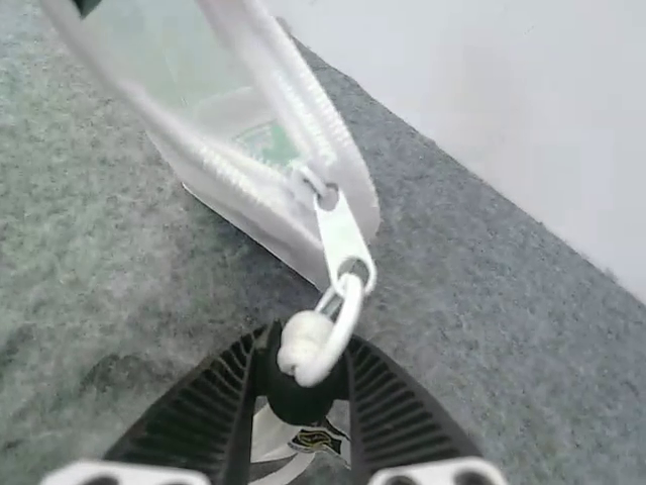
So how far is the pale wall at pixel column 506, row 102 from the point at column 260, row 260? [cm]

25.6

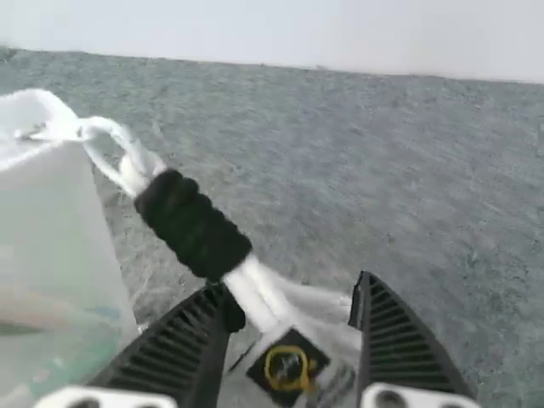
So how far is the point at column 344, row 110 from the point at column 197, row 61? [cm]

20.0

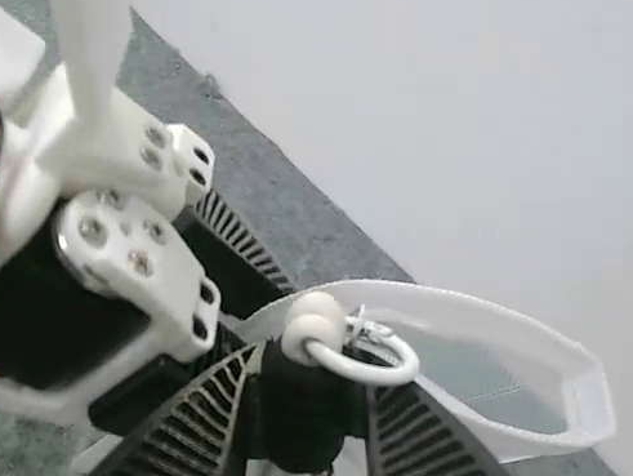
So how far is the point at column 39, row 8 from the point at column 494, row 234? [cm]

51.2

